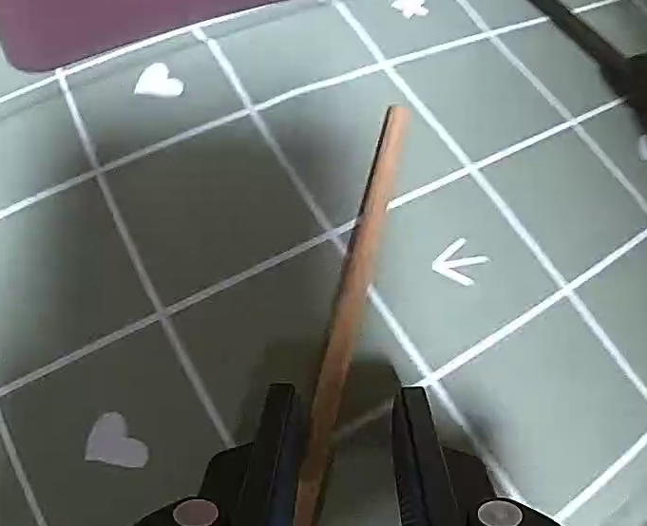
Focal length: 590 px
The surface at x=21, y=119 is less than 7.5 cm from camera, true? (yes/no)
no

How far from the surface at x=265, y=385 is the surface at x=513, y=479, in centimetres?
about 6.3 cm

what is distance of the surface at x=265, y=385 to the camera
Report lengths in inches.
about 5.3 in

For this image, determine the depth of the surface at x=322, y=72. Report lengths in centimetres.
about 18.1 cm

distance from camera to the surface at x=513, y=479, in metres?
about 0.127 m

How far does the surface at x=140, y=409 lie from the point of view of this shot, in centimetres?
about 12.8 cm

